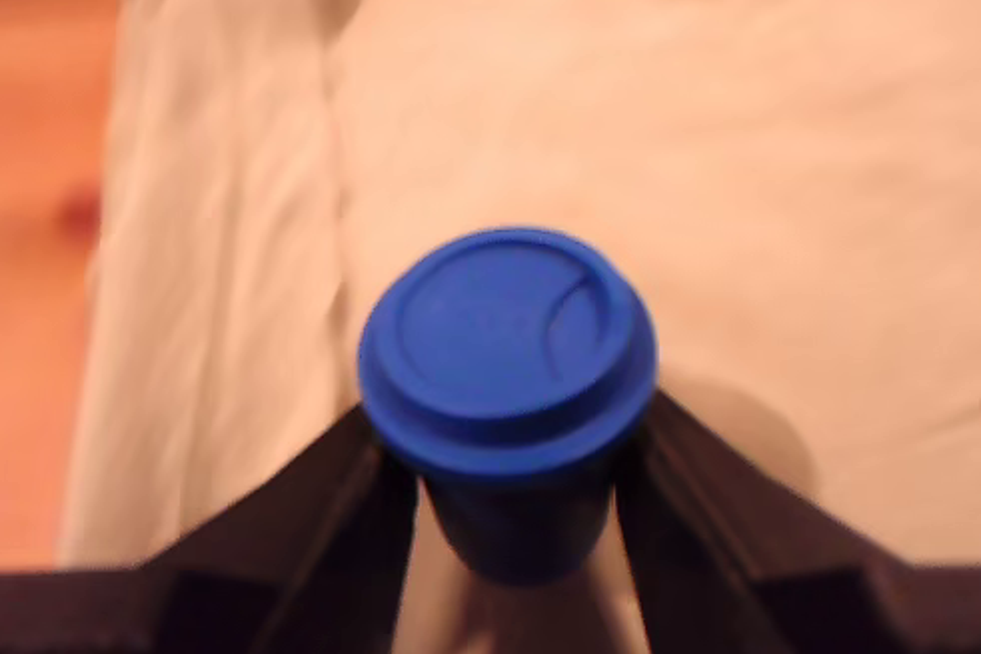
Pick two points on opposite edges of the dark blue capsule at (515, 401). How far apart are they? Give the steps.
Real span ≈ 3.2 cm
Edge pixels: (414, 469), (649, 313)
Span in the image = √((649 − 414)² + (469 − 313)²) = 282 px
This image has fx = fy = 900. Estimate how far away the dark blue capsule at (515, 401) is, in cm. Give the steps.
Depth = focal length × real span / span in the image = 900 × 3.2 / 282 = 10.2 cm
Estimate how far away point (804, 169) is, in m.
0.199
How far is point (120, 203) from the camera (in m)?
0.186
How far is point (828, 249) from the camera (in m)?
0.180
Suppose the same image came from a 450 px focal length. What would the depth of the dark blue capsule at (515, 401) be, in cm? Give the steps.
Depth = focal length × real span / span in the image = 450 × 3.2 / 282 = 5.1 cm
